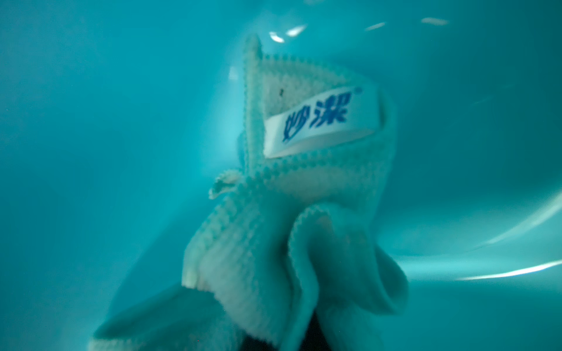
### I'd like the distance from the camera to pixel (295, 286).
The distance between the camera and pixel (295, 286) comes out to 74 mm.

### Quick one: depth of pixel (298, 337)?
Pixel (298, 337) sits 60 mm from the camera.

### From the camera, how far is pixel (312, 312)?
The z-distance from the camera to pixel (312, 312) is 71 mm.

